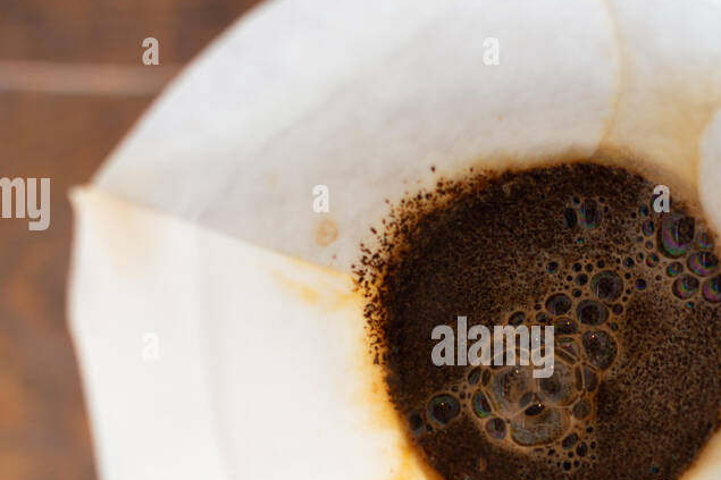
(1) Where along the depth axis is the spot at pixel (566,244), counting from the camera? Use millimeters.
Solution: 260 millimeters
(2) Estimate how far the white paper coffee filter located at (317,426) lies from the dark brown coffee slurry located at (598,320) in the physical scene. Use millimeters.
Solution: 51 millimeters
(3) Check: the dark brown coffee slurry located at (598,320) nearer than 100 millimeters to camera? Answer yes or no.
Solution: no
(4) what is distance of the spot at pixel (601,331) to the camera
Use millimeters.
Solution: 261 millimeters
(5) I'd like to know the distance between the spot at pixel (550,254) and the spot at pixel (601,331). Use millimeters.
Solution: 15 millimeters
